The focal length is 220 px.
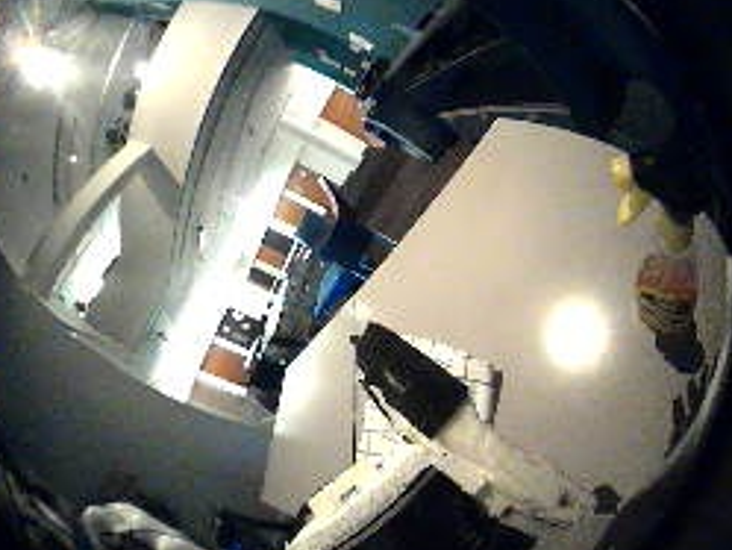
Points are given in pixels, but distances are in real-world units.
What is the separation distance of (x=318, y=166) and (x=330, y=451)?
5.686m

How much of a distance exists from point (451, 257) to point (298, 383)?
3.369 ft

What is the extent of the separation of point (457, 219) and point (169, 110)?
12.624 feet

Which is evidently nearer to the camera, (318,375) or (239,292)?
(318,375)

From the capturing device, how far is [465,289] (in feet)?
1.542

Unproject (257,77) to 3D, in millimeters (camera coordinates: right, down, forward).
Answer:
(-1621, -3224, 2585)

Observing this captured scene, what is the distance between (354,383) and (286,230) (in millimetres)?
5270

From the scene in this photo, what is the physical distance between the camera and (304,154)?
4926mm

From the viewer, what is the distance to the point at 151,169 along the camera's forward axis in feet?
7.103

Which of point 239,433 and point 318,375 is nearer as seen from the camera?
point 318,375

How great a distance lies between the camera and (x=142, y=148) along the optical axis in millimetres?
1959

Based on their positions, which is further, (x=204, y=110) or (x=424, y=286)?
(x=204, y=110)

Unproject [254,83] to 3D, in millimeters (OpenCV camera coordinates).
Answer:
(-1683, -3142, 2631)

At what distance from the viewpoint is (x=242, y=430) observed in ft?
5.372

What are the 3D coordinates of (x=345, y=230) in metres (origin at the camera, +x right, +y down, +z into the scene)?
(-0.173, -0.384, 1.930)

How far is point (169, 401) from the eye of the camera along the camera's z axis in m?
1.348

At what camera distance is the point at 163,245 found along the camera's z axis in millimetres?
2714

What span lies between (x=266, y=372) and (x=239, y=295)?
136.80 inches

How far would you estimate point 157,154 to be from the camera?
2112 millimetres

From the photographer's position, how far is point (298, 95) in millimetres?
4180

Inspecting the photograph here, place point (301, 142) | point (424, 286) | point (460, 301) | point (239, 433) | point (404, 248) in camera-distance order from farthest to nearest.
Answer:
point (301, 142) > point (239, 433) > point (404, 248) > point (424, 286) > point (460, 301)

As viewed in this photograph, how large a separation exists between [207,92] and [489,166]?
3460 millimetres

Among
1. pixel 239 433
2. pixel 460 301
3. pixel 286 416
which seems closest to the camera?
pixel 460 301
